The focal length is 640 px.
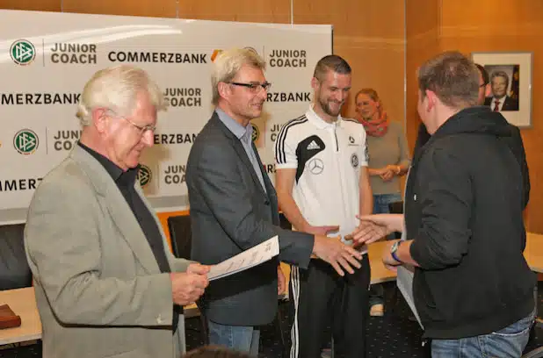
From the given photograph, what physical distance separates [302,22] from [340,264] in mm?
4010

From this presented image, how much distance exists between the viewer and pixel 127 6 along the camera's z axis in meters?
5.53

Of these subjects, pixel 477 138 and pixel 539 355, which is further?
pixel 539 355

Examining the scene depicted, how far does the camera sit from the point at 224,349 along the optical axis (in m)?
1.01

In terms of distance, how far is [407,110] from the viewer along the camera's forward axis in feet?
22.9

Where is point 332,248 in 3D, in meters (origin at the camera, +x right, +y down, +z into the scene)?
(0.26, 0.30, 2.71)

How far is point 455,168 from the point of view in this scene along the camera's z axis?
6.74 ft

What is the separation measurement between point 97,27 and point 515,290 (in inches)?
139

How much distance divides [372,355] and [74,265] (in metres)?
3.05

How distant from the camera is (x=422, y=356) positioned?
4.27 meters

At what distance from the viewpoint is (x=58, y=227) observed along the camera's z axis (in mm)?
1668

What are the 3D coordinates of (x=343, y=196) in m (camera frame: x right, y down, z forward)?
(0.40, 0.09, 3.50)

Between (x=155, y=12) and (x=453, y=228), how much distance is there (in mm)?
4278

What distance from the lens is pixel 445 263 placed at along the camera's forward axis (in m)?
2.10

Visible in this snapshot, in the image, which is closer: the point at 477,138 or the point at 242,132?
the point at 477,138

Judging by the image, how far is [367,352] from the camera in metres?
4.38

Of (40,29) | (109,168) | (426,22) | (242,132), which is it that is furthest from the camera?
(426,22)

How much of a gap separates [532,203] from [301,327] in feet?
13.6

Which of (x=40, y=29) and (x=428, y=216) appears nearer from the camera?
(x=428, y=216)

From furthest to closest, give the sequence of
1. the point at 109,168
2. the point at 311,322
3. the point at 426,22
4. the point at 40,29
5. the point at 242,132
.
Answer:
the point at 426,22
the point at 40,29
the point at 311,322
the point at 242,132
the point at 109,168

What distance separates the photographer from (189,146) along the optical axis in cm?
496

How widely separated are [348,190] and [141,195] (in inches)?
66.6

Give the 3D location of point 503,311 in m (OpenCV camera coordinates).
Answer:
(0.78, 0.45, 2.15)
